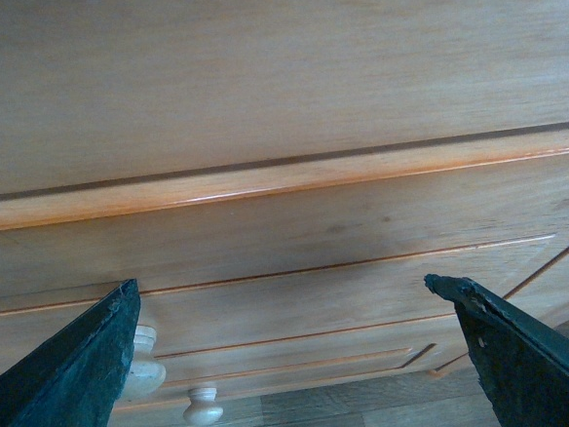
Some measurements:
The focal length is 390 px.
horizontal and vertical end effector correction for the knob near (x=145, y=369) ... 0.041 metres to the left, 0.033 metres down.
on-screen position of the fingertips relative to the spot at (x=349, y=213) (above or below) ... Below.
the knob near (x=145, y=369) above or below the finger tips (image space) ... Below.
